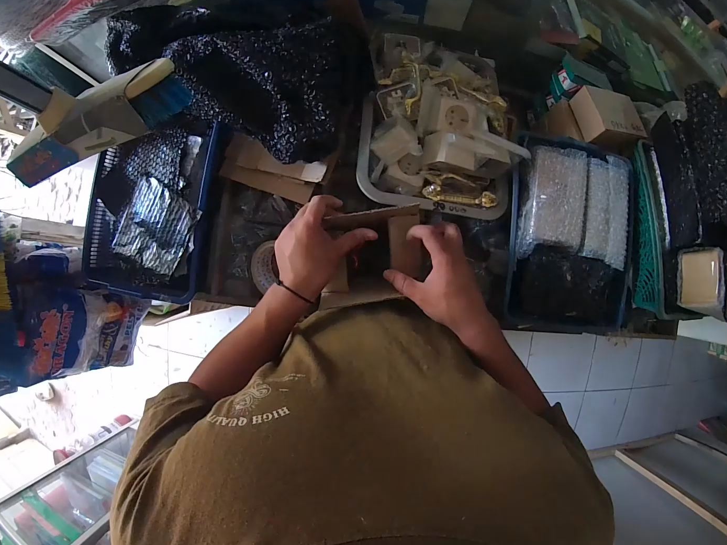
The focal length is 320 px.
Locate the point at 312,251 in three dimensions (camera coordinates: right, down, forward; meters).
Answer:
(-0.054, -0.022, 0.345)

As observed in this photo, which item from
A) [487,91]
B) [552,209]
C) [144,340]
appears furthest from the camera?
[144,340]

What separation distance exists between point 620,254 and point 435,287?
329 millimetres

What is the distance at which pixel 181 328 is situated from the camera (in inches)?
48.72

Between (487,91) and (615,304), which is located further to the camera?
(487,91)

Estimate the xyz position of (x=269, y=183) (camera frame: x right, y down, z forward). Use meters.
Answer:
(-0.147, -0.143, 0.484)

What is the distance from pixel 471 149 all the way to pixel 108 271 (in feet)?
2.232

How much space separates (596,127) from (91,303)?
0.929 metres

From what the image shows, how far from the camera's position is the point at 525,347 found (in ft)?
4.216

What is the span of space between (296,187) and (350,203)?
94 millimetres

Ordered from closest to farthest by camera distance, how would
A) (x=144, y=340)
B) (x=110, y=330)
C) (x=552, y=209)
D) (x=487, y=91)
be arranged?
(x=552, y=209) < (x=487, y=91) < (x=110, y=330) < (x=144, y=340)

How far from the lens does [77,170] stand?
1400mm

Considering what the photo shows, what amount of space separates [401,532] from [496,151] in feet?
1.459

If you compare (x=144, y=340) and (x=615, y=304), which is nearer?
(x=615, y=304)

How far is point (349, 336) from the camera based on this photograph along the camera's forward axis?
320 millimetres

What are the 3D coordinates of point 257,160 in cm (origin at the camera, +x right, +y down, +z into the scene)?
(-16.8, -18.3, 47.7)

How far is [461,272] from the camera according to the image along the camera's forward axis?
335 mm

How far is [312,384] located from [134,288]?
1.403ft

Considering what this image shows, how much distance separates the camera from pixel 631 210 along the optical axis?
0.378 m

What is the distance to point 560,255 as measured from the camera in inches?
16.13

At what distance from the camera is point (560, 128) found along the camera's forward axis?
0.418 meters

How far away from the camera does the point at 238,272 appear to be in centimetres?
51.5
